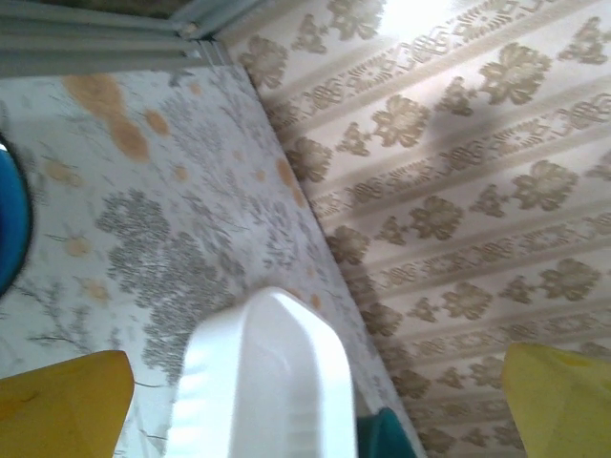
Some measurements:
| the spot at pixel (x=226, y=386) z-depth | 21.4 cm |
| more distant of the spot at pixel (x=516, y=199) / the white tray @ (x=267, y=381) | The spot at pixel (x=516, y=199) |
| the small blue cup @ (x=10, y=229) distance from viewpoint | 11.7 cm |
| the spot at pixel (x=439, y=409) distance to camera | 65.1 cm |
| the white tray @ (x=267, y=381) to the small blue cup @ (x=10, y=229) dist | 26.4 cm |
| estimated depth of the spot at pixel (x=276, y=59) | 48.4 cm |
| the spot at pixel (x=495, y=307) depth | 54.5 cm |
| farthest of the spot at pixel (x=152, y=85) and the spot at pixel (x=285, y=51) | The spot at pixel (x=285, y=51) |
